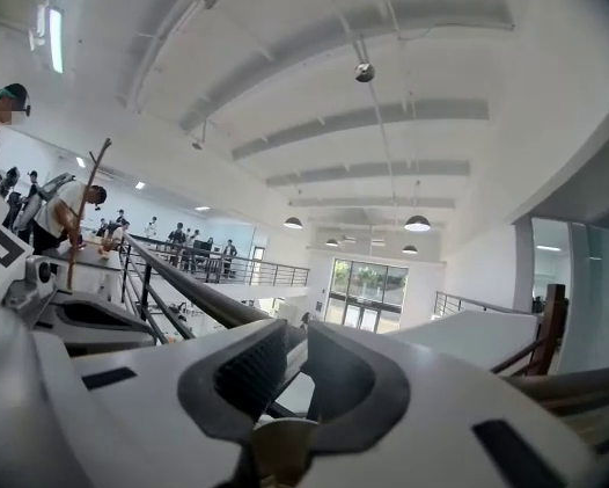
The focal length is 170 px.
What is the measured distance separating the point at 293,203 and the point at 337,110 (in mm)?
4093

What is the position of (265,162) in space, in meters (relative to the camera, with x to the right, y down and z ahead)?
(-1.164, -2.450, 4.891)

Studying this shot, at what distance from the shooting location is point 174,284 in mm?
654

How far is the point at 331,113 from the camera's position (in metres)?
2.791

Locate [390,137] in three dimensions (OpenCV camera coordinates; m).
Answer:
(1.738, -2.105, 2.956)

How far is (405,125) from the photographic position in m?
2.552

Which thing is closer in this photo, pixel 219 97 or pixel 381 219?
pixel 219 97

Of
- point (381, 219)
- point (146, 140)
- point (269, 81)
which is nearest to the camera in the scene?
point (269, 81)

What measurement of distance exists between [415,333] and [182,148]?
20.461 ft

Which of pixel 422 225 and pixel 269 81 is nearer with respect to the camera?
pixel 269 81

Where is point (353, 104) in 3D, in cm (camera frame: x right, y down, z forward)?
(88.2, -241.6, 250.1)

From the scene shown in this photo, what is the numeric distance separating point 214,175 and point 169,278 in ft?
16.911

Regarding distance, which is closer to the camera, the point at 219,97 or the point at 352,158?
the point at 219,97

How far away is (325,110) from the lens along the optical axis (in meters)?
2.756

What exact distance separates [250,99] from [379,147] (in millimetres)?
2816

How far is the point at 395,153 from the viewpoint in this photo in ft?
11.088

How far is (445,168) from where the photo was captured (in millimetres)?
3191

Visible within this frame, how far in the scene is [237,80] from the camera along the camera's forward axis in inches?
82.67

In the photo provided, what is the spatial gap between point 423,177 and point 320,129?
279.0 cm

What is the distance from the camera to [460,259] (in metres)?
3.985

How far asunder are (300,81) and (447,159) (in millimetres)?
3400

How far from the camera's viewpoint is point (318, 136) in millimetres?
3236

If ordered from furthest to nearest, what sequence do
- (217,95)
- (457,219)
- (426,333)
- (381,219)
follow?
1. (381,219)
2. (457,219)
3. (217,95)
4. (426,333)
